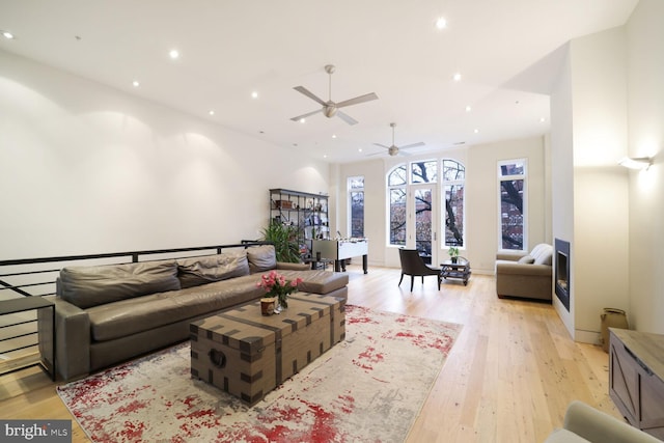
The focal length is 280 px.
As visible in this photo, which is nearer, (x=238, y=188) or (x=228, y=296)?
(x=228, y=296)

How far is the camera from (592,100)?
10.0 feet

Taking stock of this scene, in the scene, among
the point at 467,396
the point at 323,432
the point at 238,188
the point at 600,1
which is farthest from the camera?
the point at 238,188

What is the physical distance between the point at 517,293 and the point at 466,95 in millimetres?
3365

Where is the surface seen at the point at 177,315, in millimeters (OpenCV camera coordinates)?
(-1627, 997, 2930)

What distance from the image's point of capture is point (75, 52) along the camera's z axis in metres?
3.26

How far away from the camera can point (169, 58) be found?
338 cm

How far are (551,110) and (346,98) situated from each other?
10.3 ft

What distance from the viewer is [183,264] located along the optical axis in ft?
12.2

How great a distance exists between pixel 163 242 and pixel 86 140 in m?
1.81

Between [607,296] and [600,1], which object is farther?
[607,296]

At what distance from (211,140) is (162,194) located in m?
1.49

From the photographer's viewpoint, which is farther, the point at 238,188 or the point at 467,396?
the point at 238,188

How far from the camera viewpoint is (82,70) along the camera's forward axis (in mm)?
3639

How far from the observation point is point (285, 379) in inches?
90.8

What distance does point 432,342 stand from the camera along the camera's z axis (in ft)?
10.1

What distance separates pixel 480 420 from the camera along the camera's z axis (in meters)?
1.88

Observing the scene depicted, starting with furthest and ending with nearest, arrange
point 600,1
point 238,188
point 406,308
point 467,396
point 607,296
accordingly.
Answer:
point 238,188 > point 406,308 > point 607,296 > point 600,1 > point 467,396

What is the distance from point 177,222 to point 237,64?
2924 millimetres

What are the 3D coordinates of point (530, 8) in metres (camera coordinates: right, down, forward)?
(1.85, -1.98, 2.58)

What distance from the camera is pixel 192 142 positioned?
5.20 meters

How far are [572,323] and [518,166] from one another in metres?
4.68

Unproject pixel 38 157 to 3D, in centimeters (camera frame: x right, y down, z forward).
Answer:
(-368, -81, 348)
